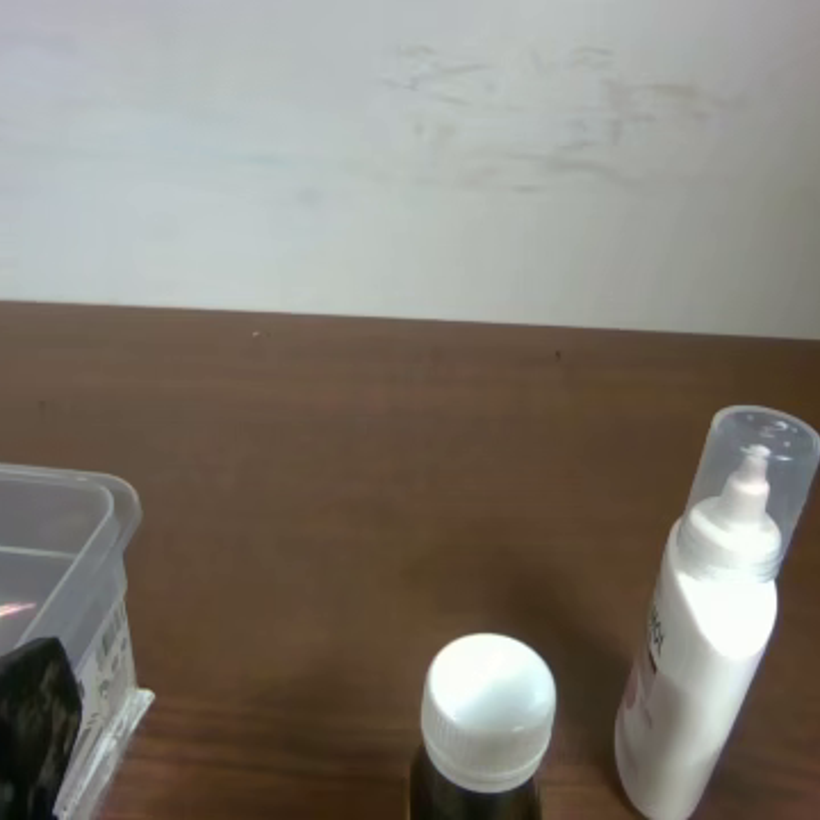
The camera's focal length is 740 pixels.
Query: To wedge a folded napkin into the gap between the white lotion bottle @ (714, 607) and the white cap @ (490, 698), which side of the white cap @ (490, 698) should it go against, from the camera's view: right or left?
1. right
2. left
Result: 1
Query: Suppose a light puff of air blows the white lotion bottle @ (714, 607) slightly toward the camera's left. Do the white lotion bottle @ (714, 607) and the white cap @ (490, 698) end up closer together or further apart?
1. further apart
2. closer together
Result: 2
